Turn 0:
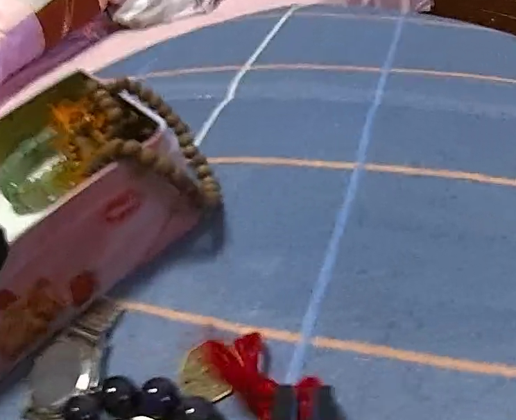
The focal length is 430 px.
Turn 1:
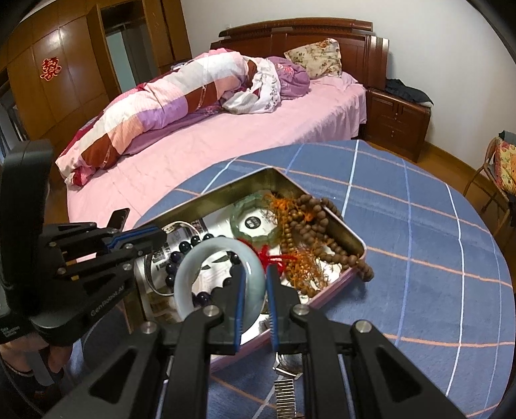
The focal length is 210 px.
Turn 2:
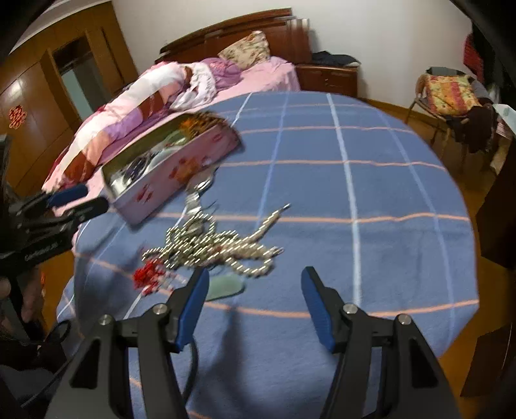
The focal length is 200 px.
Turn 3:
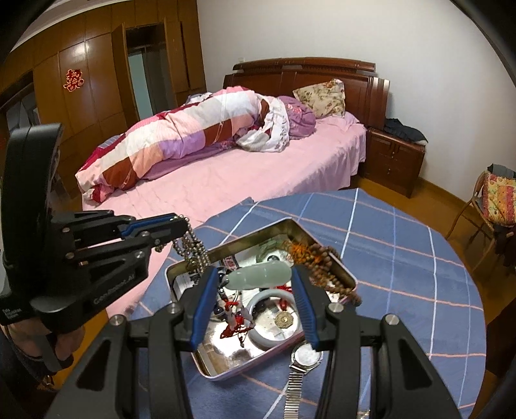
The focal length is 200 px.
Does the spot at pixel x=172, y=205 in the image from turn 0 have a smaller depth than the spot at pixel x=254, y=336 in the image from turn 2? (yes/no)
No
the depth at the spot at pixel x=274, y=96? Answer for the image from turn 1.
891 millimeters
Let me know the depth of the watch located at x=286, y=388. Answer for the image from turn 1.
114 millimeters
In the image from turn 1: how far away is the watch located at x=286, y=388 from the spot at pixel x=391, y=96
1762 millimeters
